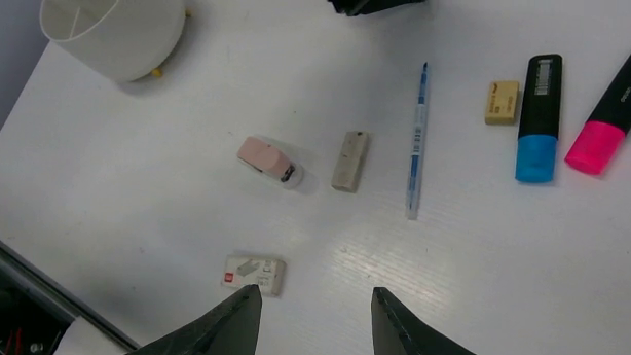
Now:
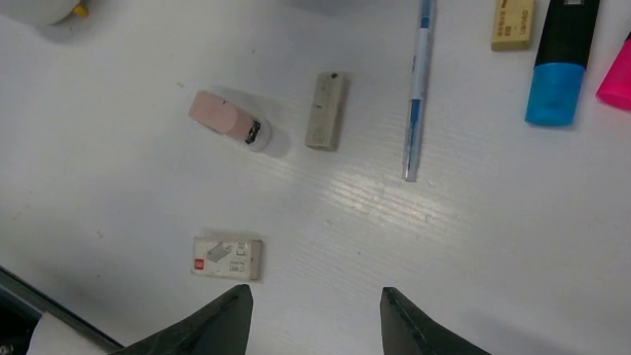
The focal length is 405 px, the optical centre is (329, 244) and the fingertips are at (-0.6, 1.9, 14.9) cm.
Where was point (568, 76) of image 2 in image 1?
[546, 144]
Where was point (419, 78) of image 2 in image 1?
[417, 139]
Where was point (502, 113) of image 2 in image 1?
[493, 171]
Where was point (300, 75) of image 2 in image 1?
[332, 132]
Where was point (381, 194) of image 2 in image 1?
[390, 229]
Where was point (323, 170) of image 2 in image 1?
[343, 207]
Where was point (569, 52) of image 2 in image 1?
[546, 127]
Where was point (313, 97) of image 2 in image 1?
[341, 148]
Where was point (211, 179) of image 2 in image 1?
[247, 209]
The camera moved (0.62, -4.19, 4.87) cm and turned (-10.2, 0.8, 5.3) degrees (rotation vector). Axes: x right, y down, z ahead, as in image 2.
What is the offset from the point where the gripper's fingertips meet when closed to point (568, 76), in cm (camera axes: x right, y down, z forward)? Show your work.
Same point in image 1: (546, 144)
Lens distortion: small
With the camera's turn undone = (546, 144) rotated by (10.2, -0.8, -5.3) degrees = (539, 43)
Disparity in y = 43 − 76 = -33 px
Pixels from centre = 43 − 244 = -201 px
Depth = (focal length × move down − pixels from centre × move ahead) ÷ disparity = (405 × (-4.19) − (-201) × 4.87) ÷ (-33) = (-1696.95 − (-978.87)) ÷ (-33) = -718.08 ÷ (-33) = 21.8 cm
Right of the camera ≈ 13.1 cm
Down from the camera ≈ -9.1 cm
From the fingertips = (right, down, depth) − fingertips = (13.1, -9.1, 21.8) − (-0.6, 1.9, 14.9) = (13.7, -11.0, 6.9) cm
Between the fingers? no
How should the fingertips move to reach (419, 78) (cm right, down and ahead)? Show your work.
Same point in image 1: (417, 139)
Lens distortion: small
With the camera's turn undone = (417, 139) rotated by (10.2, -0.8, -5.3) degrees = (403, 50)
Disparity in y = 50 − 78 = -28 px
Pixels from centre = 50 − 244 = -194 px
Depth = (focal length × move down − pixels from centre × move ahead) ÷ disparity = (405 × (-4.19) − (-194) × 4.87) ÷ (-28) = (-1696.95 − (-944.78)) ÷ (-28) = -752.17 ÷ (-28) = 26.9 cm
Right of the camera = (x − centre x) × depth ÷ focal length = (419 − 329) × 26.9 ÷ 405 = 6.0 cm
Down from the camera = (y − centre y) × depth ÷ focal length = (78 − 244) × 26.9 ÷ 405 = -11.0 cm
From the fingertips = (right, down, depth) − fingertips = (6.0, -11.0, 26.9) − (-0.6, 1.9, 14.9) = (6.6, -12.9, 12.0) cm
Between the fingers? no
